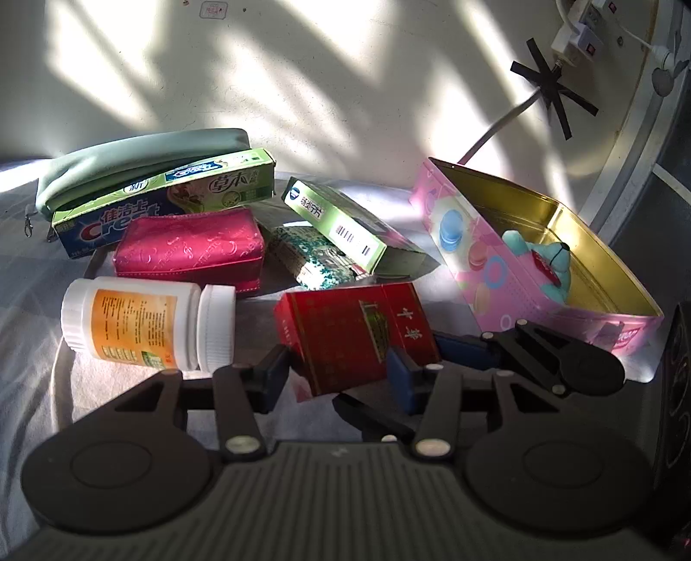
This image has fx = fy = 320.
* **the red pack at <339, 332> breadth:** 5 cm
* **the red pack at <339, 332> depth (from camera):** 15 cm
